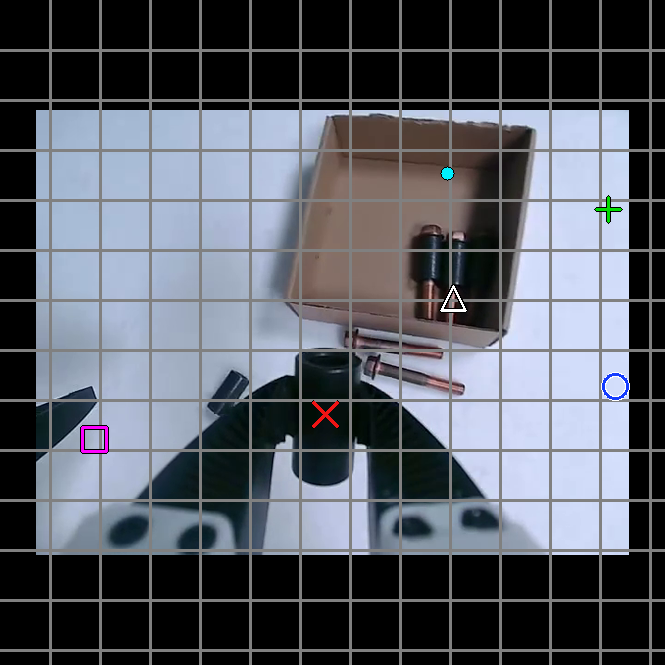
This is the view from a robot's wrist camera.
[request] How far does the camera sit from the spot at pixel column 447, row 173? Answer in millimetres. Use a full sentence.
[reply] The distance between the lens and the spot at pixel column 447, row 173 is 333 mm.
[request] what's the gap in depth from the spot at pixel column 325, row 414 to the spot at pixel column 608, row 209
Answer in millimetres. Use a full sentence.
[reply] Seen from the camera, the spot at pixel column 608, row 209 lies further off than the spot at pixel column 325, row 414 by about 184 mm.
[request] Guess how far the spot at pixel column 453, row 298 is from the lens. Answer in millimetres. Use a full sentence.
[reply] The scene depth at the spot at pixel column 453, row 298 is 310 mm.
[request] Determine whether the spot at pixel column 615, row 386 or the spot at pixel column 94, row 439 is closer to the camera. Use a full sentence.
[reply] Comparing the spot at pixel column 615, row 386 with the spot at pixel column 94, row 439, the nearer to the camera is the spot at pixel column 615, row 386.
